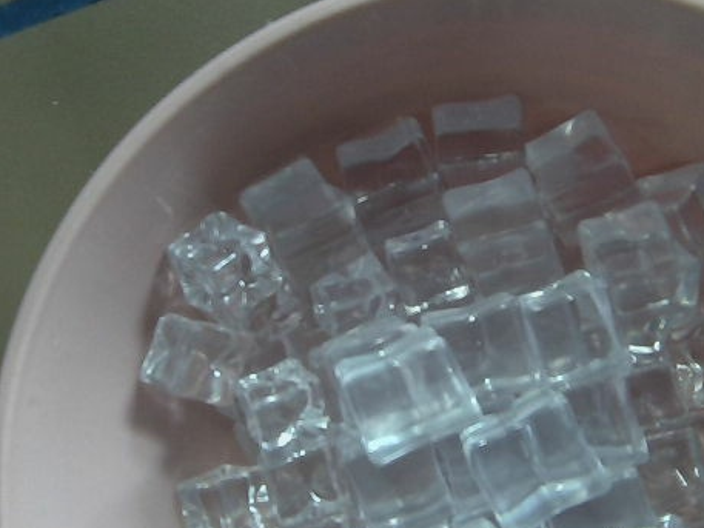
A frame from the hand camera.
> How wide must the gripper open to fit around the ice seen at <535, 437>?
Probably around 1.1 inches.
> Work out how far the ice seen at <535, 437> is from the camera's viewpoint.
That's 6.6 inches.
